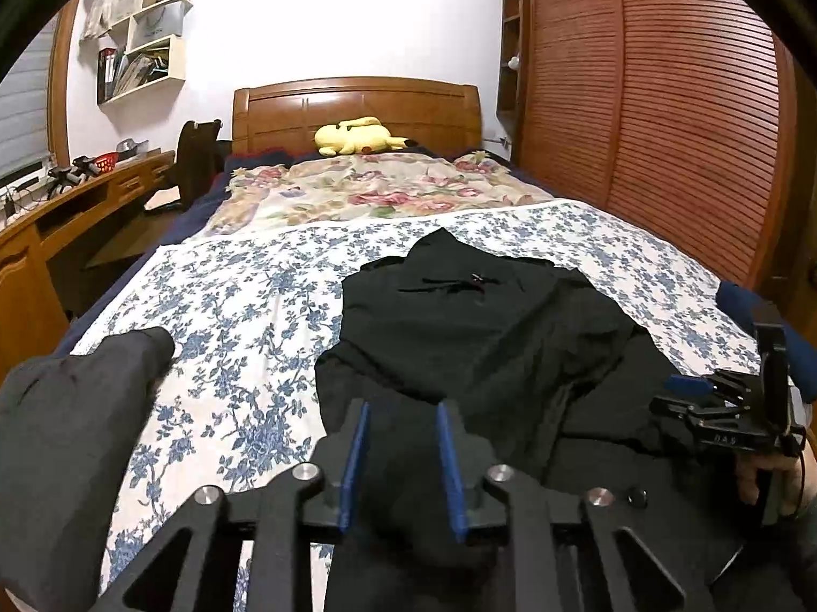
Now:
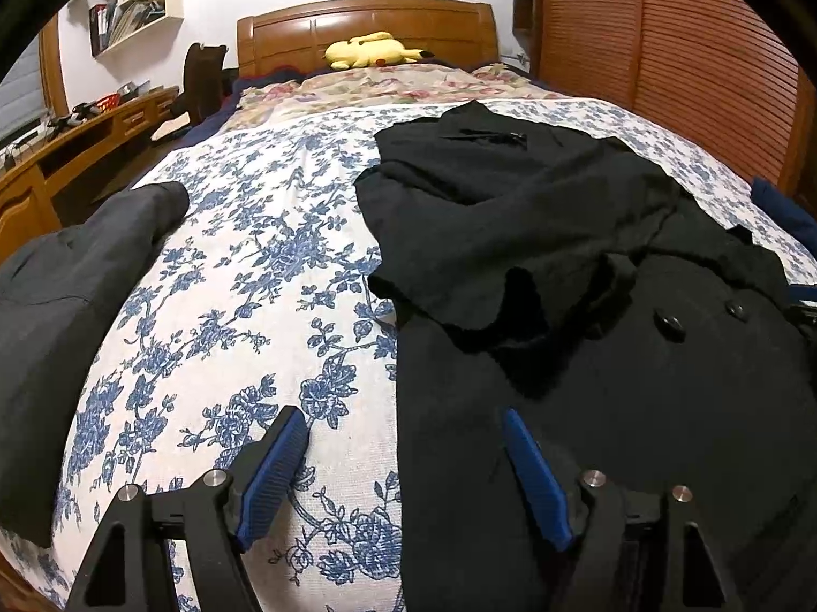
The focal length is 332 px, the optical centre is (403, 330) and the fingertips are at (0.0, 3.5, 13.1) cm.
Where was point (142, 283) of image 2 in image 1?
[142, 438]
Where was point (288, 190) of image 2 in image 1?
[260, 355]
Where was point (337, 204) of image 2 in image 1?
[299, 387]
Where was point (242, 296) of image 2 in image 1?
[227, 482]
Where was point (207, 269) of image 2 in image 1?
[196, 437]
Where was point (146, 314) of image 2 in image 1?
[152, 479]
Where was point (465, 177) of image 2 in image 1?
[413, 363]
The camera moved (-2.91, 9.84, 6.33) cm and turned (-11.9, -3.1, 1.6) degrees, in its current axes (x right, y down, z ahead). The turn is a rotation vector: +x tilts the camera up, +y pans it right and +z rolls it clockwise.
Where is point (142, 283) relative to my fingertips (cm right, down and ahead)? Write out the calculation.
Match in image 1: (142, 438)
Lens distortion: too large to triangulate
Estimated depth ≈ 20.0 cm
Right of the camera ≈ -20.7 cm
Down from the camera ≈ -3.7 cm
From the fingertips = (right, down, depth) - fingertips = (-20.7, -3.7, 20.0) - (0.0, 3.5, 13.1) = (-20.7, -7.2, 6.9) cm
Between the fingers? no
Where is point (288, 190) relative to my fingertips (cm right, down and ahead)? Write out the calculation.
Match in image 1: (260, 355)
Lens distortion: too large to triangulate
Estimated depth ≈ 29.5 cm
Right of the camera ≈ -11.4 cm
Down from the camera ≈ -13.9 cm
From the fingertips = (right, down, depth) - fingertips = (-11.4, -13.9, 29.5) - (0.0, 3.5, 13.1) = (-11.4, -17.4, 16.4) cm
Between the fingers? no
